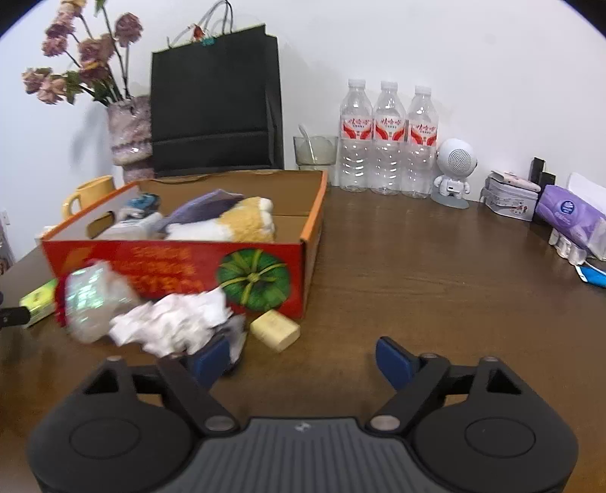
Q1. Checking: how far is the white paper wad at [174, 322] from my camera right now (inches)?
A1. 7.5

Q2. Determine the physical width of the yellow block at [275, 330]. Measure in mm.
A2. 35

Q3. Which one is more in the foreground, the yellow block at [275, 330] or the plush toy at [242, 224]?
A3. yellow block

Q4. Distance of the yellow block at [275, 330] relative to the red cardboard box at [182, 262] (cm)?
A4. 9.3

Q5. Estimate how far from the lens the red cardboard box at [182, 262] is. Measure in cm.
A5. 21.4

